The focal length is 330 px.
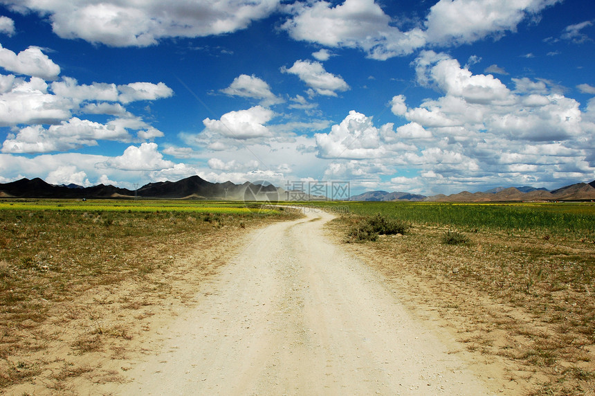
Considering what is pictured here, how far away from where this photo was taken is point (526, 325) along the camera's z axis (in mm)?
6992

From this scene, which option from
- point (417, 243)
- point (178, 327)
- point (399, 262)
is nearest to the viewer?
point (178, 327)

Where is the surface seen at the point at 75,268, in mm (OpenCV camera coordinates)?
(-7716, 2460, 11430)

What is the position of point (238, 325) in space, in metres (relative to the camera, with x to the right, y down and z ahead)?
(-1.25, 2.69, 6.98)

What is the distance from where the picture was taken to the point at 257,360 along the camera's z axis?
533cm

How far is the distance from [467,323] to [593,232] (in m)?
26.5

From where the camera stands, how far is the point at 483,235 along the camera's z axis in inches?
972

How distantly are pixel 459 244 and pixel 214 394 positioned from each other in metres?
17.8

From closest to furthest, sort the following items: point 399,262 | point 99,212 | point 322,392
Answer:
point 322,392, point 399,262, point 99,212

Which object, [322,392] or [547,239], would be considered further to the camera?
[547,239]

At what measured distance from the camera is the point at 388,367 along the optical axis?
16.9 feet

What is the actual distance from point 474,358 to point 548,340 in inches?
71.9

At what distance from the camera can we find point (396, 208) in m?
72.6

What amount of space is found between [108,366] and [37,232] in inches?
739

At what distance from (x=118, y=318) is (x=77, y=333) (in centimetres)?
98

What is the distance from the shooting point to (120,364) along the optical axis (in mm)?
5254

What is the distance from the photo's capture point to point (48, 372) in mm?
4922

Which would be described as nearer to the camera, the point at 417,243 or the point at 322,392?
the point at 322,392

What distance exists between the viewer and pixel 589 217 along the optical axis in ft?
122

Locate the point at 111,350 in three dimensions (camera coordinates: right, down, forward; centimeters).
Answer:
(-324, 266, 575)

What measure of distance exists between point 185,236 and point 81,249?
25.4 ft

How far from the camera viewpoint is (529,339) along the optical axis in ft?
20.6
